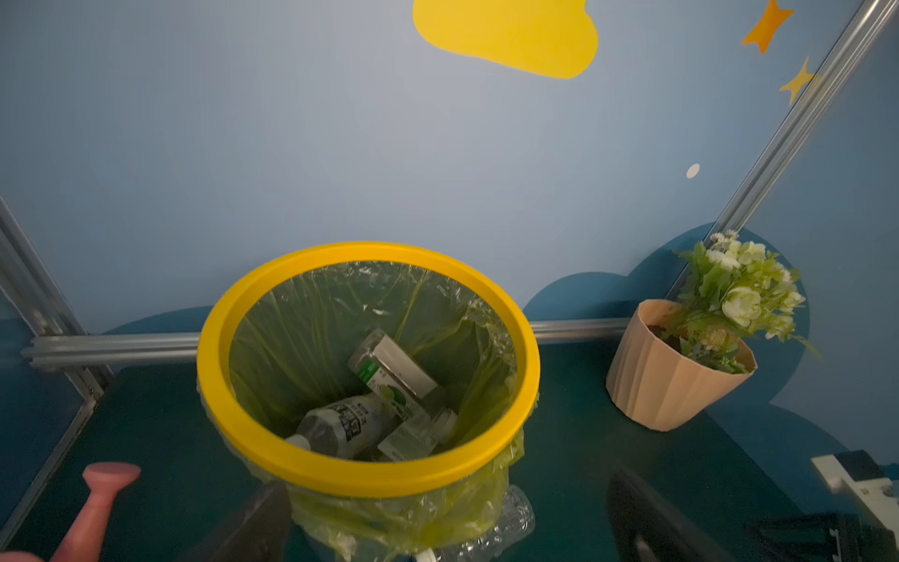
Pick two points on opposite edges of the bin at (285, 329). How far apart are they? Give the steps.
Real span ≈ 28.9 cm
Edges: (270, 262), (497, 516)
Apparent span = √((497 - 270)² + (516 - 262)²) = 341 px
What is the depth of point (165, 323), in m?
0.486
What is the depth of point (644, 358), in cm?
54.8
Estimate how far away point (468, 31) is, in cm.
36.6
